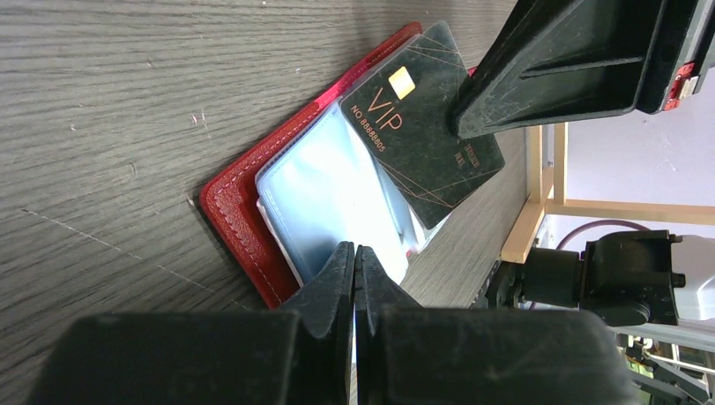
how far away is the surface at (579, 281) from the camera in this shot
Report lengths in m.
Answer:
0.386m.
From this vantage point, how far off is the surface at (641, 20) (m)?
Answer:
0.151m.
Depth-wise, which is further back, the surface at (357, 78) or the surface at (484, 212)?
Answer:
The surface at (484, 212).
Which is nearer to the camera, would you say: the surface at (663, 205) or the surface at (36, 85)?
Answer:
The surface at (36, 85).
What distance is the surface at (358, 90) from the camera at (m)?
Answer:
0.153m.
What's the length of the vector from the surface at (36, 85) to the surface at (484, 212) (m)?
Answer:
0.321m.
